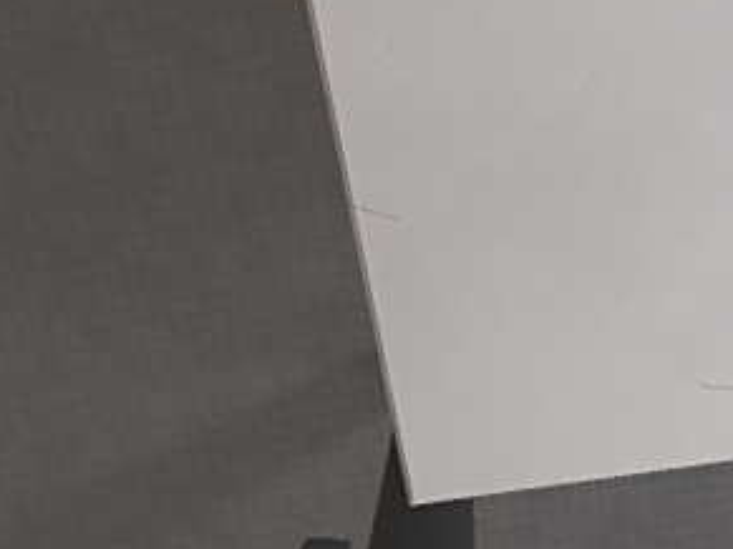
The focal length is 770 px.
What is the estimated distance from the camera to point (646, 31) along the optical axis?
192 mm

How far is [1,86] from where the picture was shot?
1146 millimetres

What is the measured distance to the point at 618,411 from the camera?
215 millimetres

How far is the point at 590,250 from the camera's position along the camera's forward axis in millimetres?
206

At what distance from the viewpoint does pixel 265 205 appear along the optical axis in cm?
113.7

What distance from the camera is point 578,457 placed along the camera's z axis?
22.0cm
